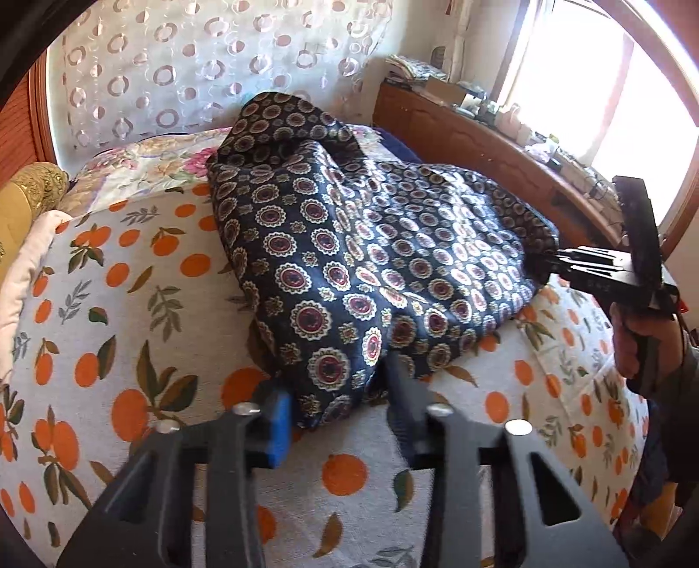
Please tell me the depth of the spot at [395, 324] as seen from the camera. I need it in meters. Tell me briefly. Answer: Somewhere near 0.123 m.
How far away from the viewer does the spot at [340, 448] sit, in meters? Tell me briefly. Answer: About 0.105 m from the camera.
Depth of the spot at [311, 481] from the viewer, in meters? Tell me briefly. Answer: I'd say 0.092 m.
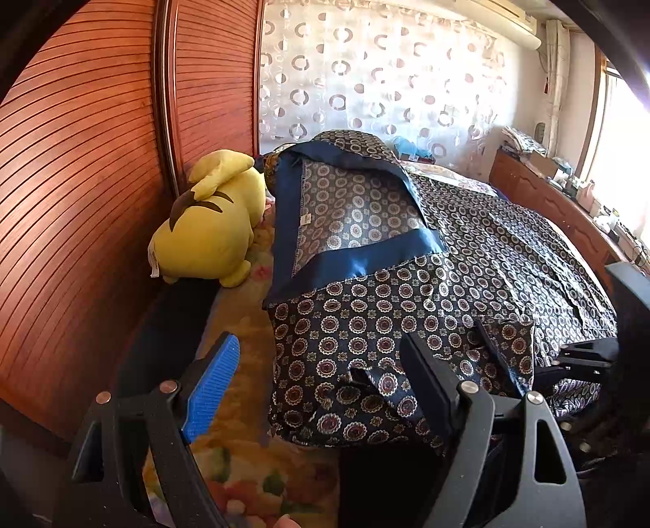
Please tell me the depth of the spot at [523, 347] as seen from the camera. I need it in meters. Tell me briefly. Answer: Somewhere near 0.168 m.
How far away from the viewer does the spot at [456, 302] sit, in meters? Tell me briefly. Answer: About 0.224 m from the camera.
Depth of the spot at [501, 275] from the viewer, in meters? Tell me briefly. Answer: I'd say 0.264 m.
